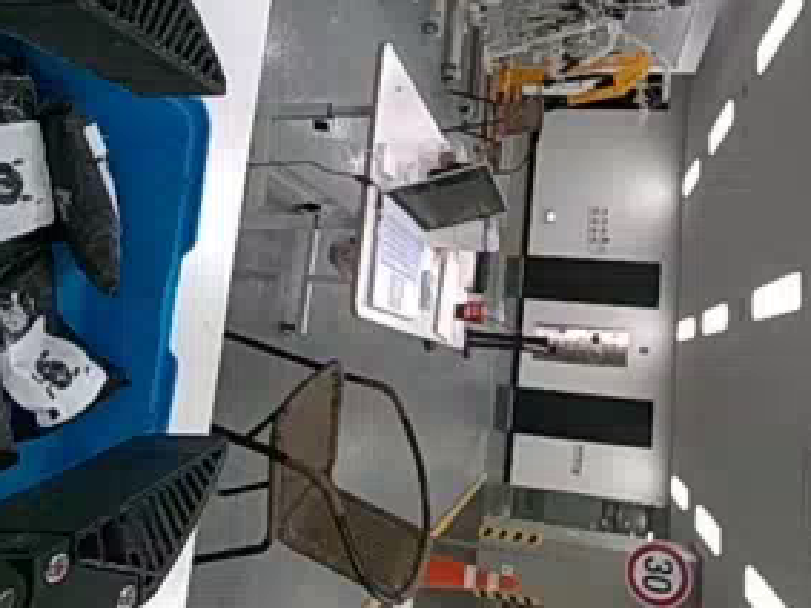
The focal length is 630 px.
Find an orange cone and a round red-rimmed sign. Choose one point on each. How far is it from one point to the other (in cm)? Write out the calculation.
Orange cone: pixel (451, 575), depth ≈ 446.7 cm
Round red-rimmed sign: pixel (657, 563), depth ≈ 436.6 cm
Difference in the image plane ≈ 146.1 cm
Depth difference = 446.7 - 436.6 = 10.1 cm
Straight-line distance = √(difference in the image plane² + depth difference²) = √(146.1² + 10.1²) = 146.4 cm
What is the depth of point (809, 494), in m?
3.992
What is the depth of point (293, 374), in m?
2.558
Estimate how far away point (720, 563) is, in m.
6.065
